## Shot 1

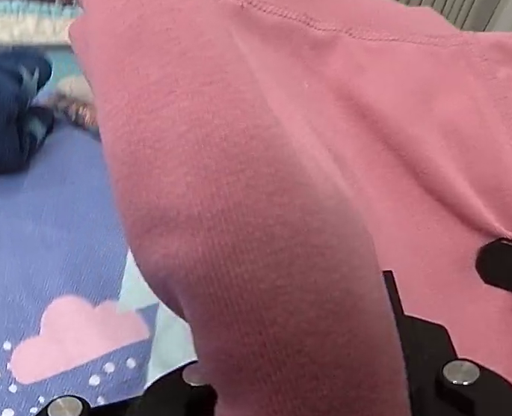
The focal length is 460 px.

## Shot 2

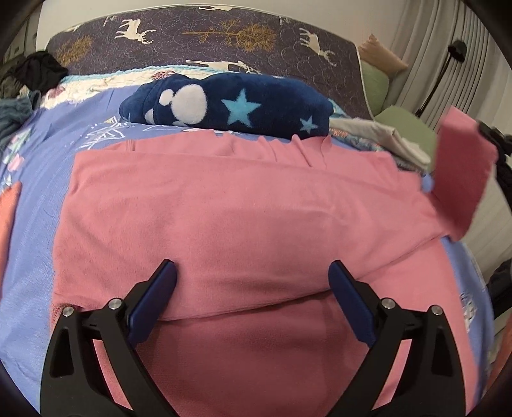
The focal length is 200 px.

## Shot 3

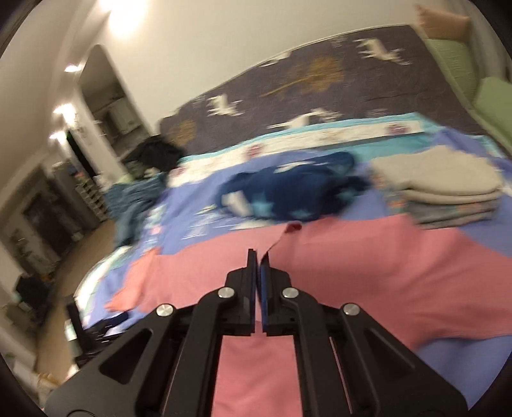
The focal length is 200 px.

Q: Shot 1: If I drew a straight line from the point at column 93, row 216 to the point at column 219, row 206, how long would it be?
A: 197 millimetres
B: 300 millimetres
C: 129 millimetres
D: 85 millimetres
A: B
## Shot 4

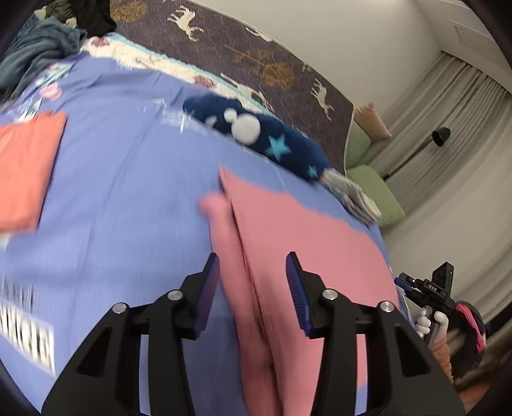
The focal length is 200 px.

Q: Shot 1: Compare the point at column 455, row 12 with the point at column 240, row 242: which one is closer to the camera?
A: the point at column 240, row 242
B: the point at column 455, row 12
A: A
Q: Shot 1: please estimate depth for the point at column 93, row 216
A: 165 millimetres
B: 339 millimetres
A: B
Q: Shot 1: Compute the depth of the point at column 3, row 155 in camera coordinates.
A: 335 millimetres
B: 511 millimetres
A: A
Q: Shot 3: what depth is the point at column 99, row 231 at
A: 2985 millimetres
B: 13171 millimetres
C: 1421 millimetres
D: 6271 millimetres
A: A
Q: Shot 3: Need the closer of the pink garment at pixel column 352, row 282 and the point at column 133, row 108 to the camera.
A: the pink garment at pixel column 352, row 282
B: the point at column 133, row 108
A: A
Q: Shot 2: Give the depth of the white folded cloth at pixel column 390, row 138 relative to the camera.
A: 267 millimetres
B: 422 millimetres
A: A
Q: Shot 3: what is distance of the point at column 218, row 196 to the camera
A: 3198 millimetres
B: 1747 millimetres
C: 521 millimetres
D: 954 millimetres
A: C
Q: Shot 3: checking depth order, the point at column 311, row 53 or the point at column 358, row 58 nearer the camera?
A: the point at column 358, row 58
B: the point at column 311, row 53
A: A
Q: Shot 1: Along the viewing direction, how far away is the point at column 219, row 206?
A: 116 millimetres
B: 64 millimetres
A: B
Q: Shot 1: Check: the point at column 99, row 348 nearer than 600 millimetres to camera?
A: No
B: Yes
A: B
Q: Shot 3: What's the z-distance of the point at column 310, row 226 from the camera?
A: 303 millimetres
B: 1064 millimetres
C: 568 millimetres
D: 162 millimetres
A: A
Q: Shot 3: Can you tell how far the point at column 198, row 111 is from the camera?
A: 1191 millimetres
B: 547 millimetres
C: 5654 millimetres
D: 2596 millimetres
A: A
